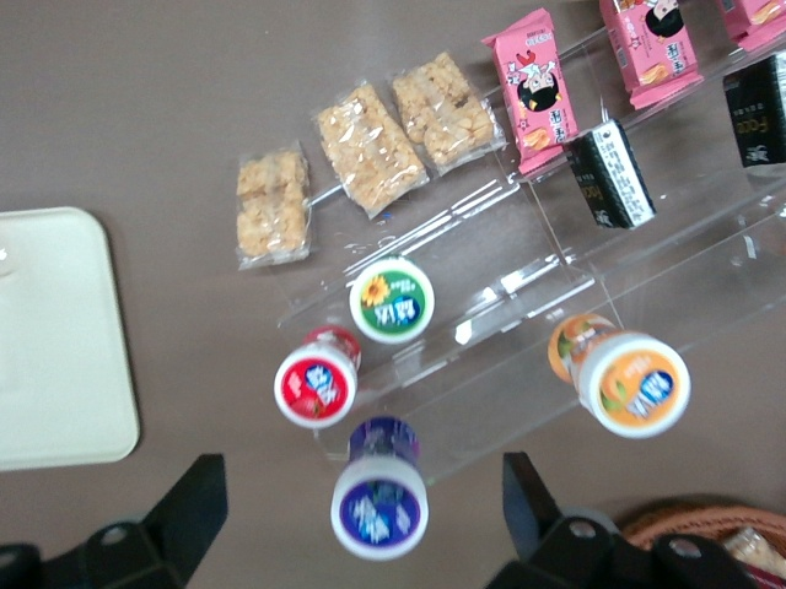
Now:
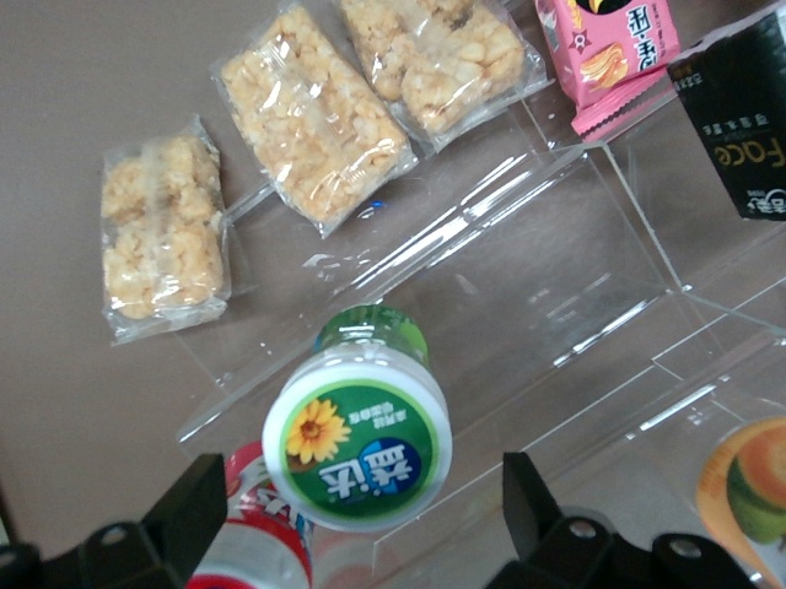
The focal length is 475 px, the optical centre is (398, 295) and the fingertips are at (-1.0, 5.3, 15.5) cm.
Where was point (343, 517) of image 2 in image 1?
[382, 333]
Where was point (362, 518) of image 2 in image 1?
[390, 334]
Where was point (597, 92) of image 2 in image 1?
[532, 152]
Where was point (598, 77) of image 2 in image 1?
[532, 144]
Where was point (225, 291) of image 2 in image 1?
[308, 245]
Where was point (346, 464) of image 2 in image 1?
[386, 306]
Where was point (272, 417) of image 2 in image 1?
[356, 283]
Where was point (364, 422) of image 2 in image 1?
[397, 288]
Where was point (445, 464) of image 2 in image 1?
[429, 314]
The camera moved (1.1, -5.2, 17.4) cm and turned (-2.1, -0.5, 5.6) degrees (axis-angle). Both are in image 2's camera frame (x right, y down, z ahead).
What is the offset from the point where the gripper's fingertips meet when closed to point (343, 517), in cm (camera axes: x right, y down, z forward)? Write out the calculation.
Same point in image 1: (382, 333)
Lens distortion: small
Without the rotation = (382, 333) rotated by (2.1, 0.5, -5.6) degrees = (389, 317)
Parallax in y = 317 - 517 = -200 px
Pixels from centre = 317 - 295 = 22 px
Depth = (focal length · move down - pixels from centre · move ahead) / parallax = (475 · (-5.2) - 22 · 17.4) / (-200) = (-2470 - 382.8) / (-200) = -2852.8 / (-200) = 14.3 cm
Right of the camera = (x - centre x) · depth / focal length = (343 - 398) · 14.3 / 475 = -1.7 cm
Down from the camera = (y - centre y) · depth / focal length = (517 - 295) · 14.3 / 475 = 6.7 cm
From the fingertips = (right, down, depth) - fingertips = (-1.7, 6.7, 14.3) - (-1.0, 5.3, 15.5) = (-0.7, 1.4, -1.2) cm
Would closing now pinch that exact spot? maybe
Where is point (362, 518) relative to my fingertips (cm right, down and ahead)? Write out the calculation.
Same point in image 1: (390, 334)
Lens distortion: small
Without the rotation = (390, 334) rotated by (2.1, 0.5, -5.6) degrees = (397, 317)
Parallax in y = 317 - 518 = -201 px
Pixels from centre = 317 - 295 = 22 px
Depth = (focal length · move down - pixels from centre · move ahead) / parallax = (475 · (-5.2) - 22 · 17.4) / (-201) = (-2470 - 382.8) / (-201) = -2852.8 / (-201) = 14.2 cm
Right of the camera = (x - centre x) · depth / focal length = (362 - 398) · 14.2 / 475 = -1.1 cm
Down from the camera = (y - centre y) · depth / focal length = (518 - 295) · 14.2 / 475 = 6.7 cm
From the fingertips = (right, down, depth) - fingertips = (-1.1, 6.7, 14.2) - (-1.0, 5.3, 15.5) = (-0.1, 1.4, -1.3) cm
Would closing now pinch that exact spot? maybe
